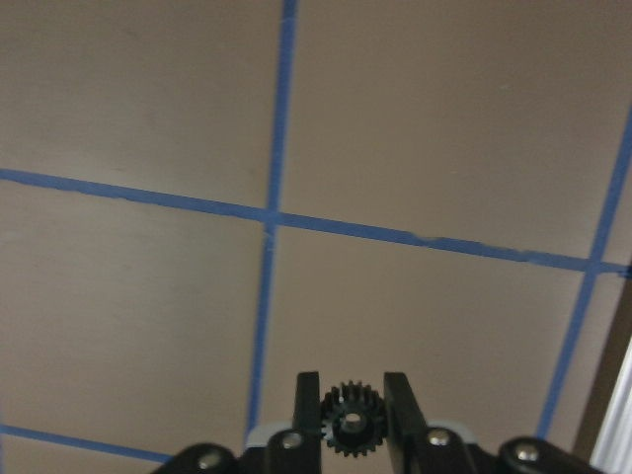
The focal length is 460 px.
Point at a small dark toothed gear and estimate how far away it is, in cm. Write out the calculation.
Position in the image: (352, 409)
Edge pixels: (322, 419), (385, 419)
Apparent size = 385 - 322 = 63 px
Physical size ≈ 1.8 cm
Distance = focal length * physical size / apparent size = 460 * 1.8 / 63 = 13.1 cm
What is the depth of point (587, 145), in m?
0.314
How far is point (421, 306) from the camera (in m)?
0.357
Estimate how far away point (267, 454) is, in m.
0.104
